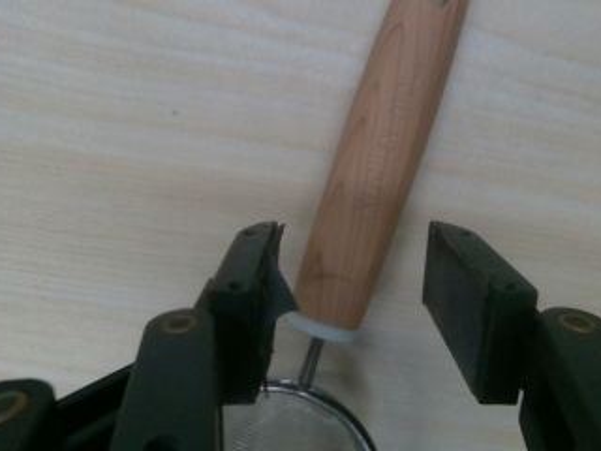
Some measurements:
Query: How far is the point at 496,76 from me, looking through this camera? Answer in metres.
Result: 0.126 metres, roughly.
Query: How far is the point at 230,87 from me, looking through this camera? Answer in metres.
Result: Maybe 0.133 metres.
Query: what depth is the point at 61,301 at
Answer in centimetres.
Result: The point at 61,301 sits about 15.2 centimetres away.
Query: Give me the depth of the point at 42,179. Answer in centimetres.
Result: I'd say 14.3 centimetres.
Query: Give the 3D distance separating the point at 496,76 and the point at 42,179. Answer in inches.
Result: About 6.1 inches apart.
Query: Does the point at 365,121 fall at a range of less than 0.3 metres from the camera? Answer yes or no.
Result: Yes.
